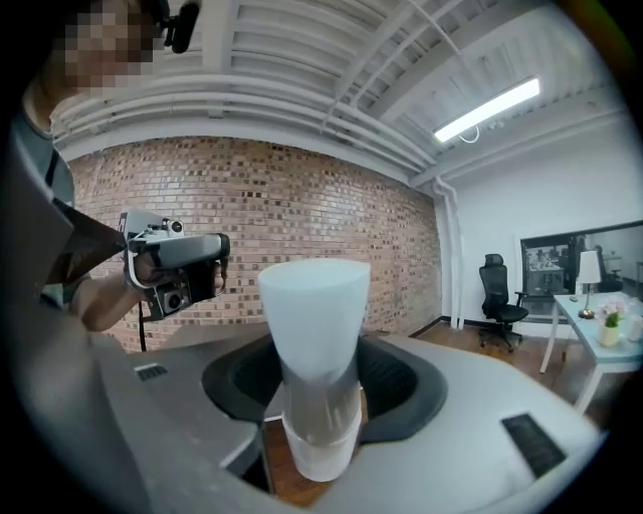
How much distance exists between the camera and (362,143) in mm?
1481

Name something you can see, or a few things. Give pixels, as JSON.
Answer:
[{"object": "white cup", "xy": [313, 311]}]

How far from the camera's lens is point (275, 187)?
4.160ft

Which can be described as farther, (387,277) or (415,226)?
(415,226)

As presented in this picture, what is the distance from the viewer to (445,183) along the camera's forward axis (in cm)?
180.1

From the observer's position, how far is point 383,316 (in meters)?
1.654

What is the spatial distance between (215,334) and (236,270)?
49.2cm

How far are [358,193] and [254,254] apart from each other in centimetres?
127.9

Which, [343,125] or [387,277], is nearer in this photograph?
[343,125]

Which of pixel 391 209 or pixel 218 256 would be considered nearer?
pixel 218 256

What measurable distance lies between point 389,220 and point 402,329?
58.17 inches

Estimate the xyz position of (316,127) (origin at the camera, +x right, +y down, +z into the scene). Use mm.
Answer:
(-62, -1239, 1273)

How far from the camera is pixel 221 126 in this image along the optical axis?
1.066 metres

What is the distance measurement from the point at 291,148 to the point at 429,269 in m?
2.584

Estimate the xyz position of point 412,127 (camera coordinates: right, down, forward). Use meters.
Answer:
(1.228, -1.707, 1.565)

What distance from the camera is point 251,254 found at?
1140 mm

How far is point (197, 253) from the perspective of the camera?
0.421ft

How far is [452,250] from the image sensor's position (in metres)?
1.993
